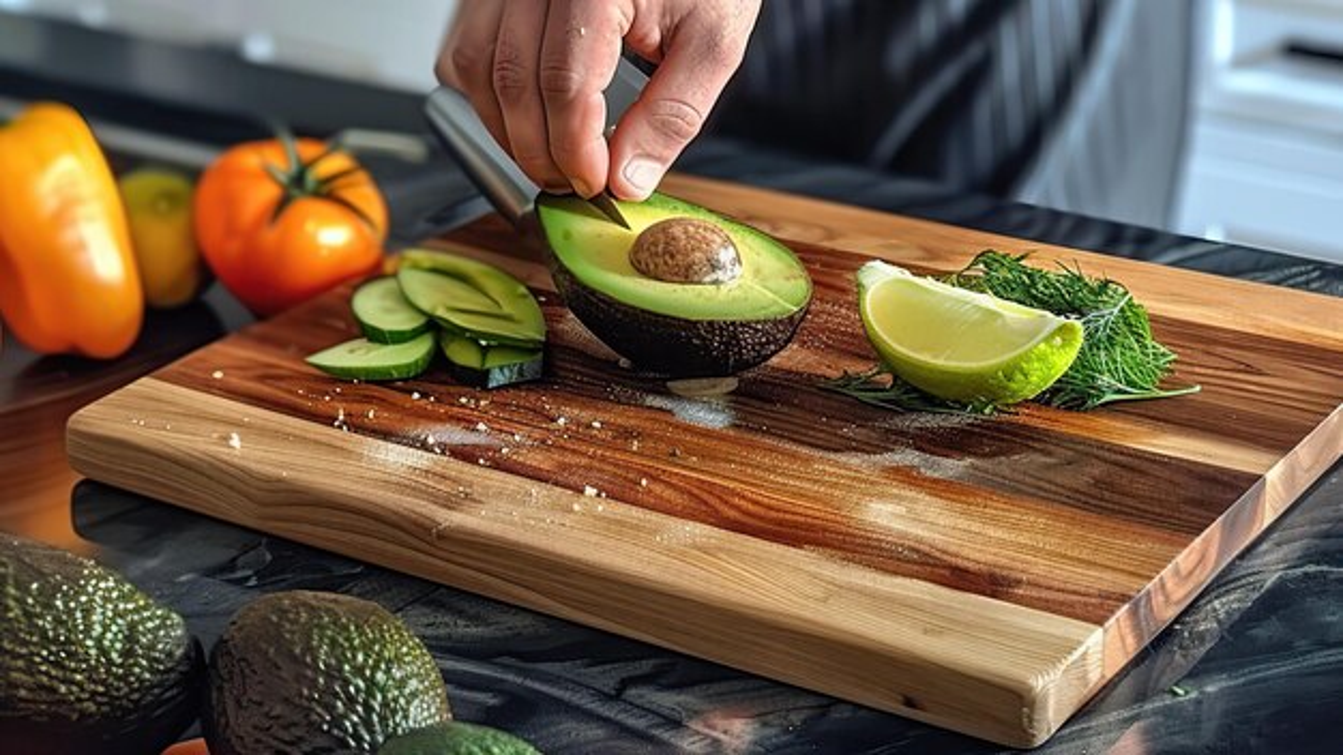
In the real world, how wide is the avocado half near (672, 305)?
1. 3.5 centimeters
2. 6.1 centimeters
2

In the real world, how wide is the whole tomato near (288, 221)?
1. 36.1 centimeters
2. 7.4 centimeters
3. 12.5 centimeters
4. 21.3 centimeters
2

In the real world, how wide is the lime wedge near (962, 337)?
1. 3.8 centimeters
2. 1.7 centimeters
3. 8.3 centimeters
1

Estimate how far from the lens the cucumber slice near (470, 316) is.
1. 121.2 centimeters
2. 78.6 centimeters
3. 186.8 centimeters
1

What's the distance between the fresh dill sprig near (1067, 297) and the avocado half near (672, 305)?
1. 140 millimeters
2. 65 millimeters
1

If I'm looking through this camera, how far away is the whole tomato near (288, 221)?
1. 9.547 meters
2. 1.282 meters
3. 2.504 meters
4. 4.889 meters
2

